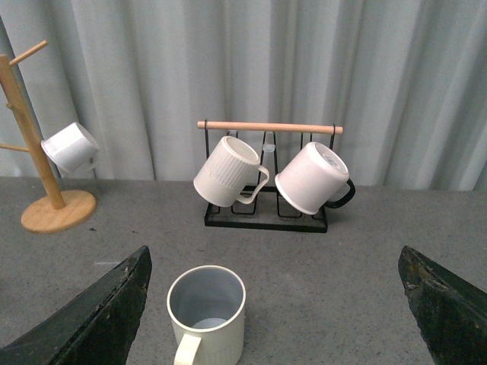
- fingertips to the cup near (232, 163) (inches): 14.9
- gripper approach distance the smooth white mug near (316, 172) (inches): 13.0
- the smooth white mug near (316, 172) sideways distance from gripper (inches; positive means right): 4.0
